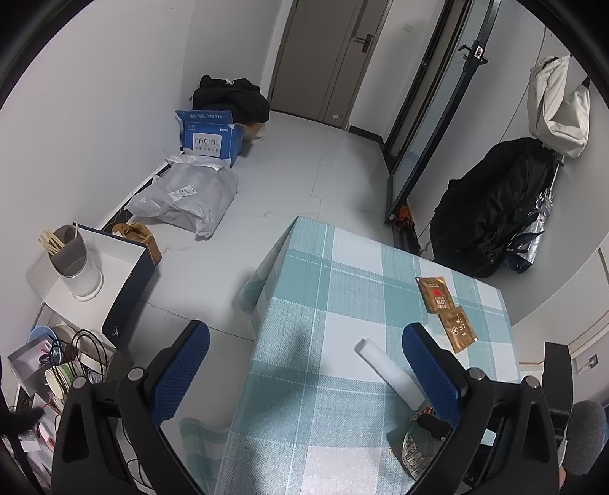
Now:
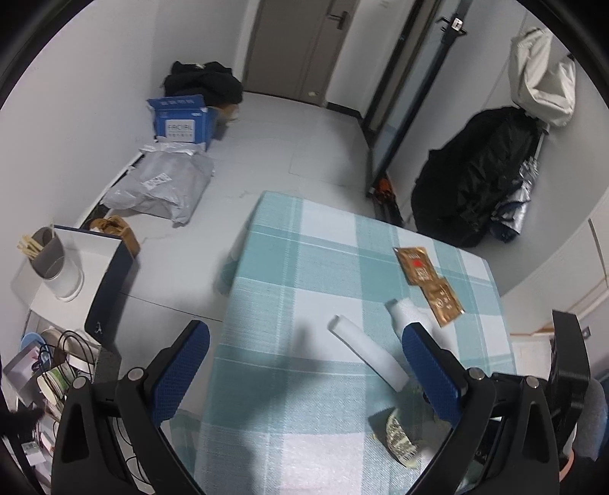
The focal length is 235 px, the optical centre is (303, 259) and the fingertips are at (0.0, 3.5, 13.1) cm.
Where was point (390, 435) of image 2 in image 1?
[405, 451]
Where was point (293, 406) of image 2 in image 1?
[319, 420]
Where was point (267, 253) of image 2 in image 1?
[301, 277]
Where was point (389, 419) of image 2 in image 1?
[406, 436]
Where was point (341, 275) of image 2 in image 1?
[368, 301]
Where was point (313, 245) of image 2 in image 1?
[343, 272]
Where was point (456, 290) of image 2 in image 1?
[470, 319]
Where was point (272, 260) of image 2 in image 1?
[305, 283]
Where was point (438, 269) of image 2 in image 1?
[455, 298]
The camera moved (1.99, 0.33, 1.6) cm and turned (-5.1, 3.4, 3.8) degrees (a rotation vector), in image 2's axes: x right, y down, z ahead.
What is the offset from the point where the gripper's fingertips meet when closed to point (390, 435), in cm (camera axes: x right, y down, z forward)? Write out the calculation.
In image 1: (405, 451)
Lens distortion: too large to triangulate
Estimated depth ≈ 15.1 cm
Right of the camera ≈ 7.6 cm
Down from the camera ≈ 15.4 cm
From the fingertips = (right, down, depth) − fingertips = (7.6, 15.4, 15.1) − (0.0, 3.5, 13.1) = (7.6, 11.9, 2.0) cm
Would closing now pinch that exact spot? no
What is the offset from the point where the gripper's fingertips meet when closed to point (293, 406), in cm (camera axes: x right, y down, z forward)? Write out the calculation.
In image 1: (319, 420)
Lens distortion: too large to triangulate
Estimated depth ≈ 16.1 cm
Right of the camera ≈ -0.8 cm
Down from the camera ≈ 11.7 cm
From the fingertips = (right, down, depth) − fingertips = (-0.8, 11.7, 16.1) − (0.0, 3.5, 13.1) = (-0.8, 8.2, 3.0) cm
Would closing now pinch that exact spot? no
